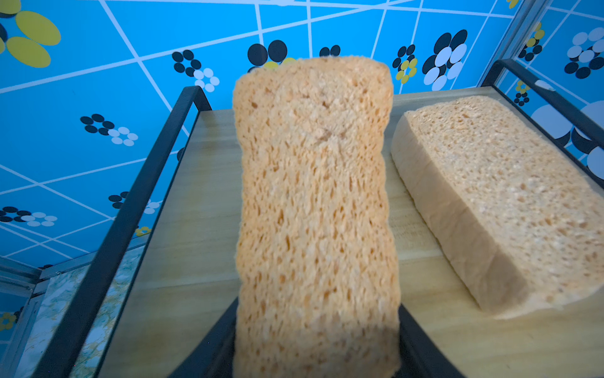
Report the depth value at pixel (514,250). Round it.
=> 0.09m
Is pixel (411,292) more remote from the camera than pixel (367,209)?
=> Yes
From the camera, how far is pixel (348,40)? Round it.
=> 0.39m
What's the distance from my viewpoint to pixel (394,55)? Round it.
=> 0.45m
